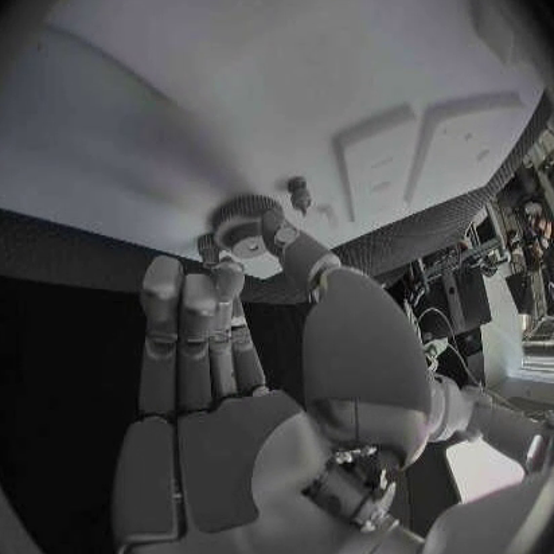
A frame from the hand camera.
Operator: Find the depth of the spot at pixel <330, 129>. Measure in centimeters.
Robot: 8.7 cm.
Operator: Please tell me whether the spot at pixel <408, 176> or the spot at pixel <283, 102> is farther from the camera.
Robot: The spot at pixel <408, 176>.
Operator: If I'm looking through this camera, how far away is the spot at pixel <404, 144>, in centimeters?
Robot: 9.3 cm from the camera.
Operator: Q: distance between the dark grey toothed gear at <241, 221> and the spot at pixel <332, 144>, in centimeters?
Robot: Around 7.4 cm.
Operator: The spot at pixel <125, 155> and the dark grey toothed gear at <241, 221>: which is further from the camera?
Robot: The dark grey toothed gear at <241, 221> is farther.
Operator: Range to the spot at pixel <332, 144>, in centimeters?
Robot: Estimated at 9.6 cm.
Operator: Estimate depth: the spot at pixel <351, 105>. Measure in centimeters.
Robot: It's 7.3 cm away.
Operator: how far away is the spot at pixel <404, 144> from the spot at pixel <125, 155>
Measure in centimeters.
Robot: Around 16.4 cm.
